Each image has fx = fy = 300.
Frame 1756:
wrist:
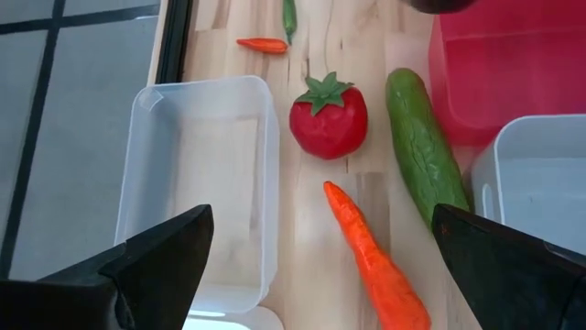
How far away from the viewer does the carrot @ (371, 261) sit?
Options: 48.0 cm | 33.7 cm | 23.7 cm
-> 23.7 cm
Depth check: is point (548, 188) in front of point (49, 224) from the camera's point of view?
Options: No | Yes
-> Yes
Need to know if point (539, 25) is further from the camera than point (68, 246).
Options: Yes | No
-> No
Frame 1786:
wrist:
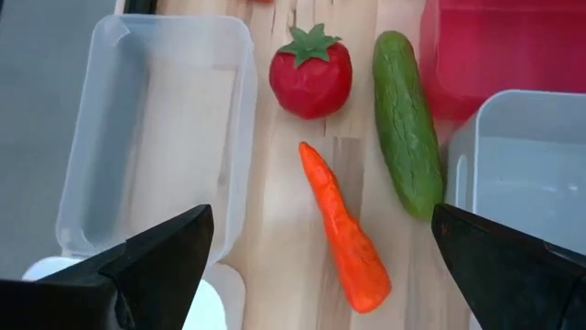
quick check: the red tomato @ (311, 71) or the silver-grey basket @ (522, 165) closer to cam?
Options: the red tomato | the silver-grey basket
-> the red tomato
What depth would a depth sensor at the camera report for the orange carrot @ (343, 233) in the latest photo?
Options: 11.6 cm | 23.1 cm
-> 23.1 cm
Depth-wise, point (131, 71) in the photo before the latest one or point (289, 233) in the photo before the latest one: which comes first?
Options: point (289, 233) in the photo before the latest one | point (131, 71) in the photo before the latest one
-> point (289, 233) in the photo before the latest one
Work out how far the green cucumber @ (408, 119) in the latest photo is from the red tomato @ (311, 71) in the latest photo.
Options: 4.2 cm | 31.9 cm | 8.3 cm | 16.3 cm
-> 8.3 cm
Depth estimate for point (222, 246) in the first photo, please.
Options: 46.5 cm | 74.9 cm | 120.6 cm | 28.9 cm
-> 28.9 cm
